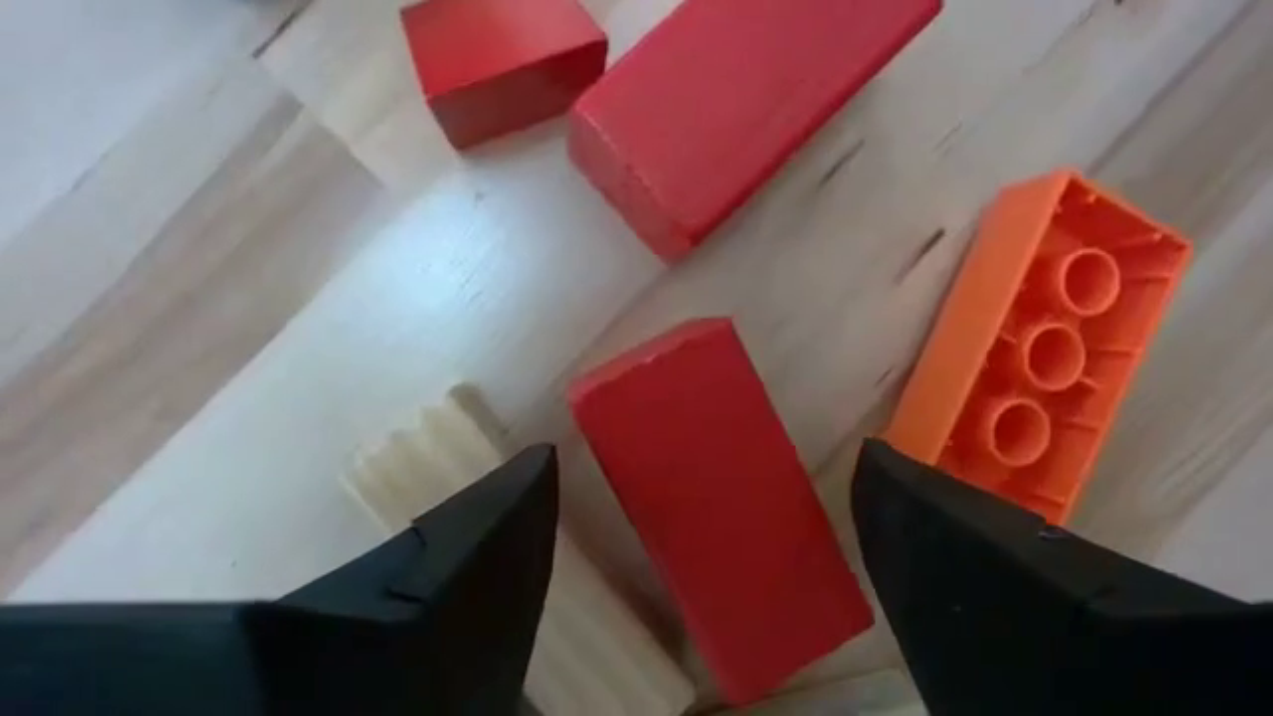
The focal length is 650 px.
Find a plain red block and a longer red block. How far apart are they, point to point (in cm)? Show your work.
Plain red block: at (719, 496), depth ~ 10.5 cm
Longer red block: at (746, 90), depth ~ 10.3 cm
Offset in the image plane ~ 6.5 cm
Depth offset = 10.5 - 10.3 = 0.2 cm
Straight-line distance = sqrt(offset in the image plane**2 + depth offset**2) = sqrt(6.5**2 + 0.2**2) = 6.5 cm
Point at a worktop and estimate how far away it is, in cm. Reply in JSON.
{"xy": [162, 378], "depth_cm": 11.9}
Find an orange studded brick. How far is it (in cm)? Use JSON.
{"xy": [1035, 341], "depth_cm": 12.4}
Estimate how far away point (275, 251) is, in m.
0.121
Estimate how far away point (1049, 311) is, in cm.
12.4
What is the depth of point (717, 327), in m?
0.105
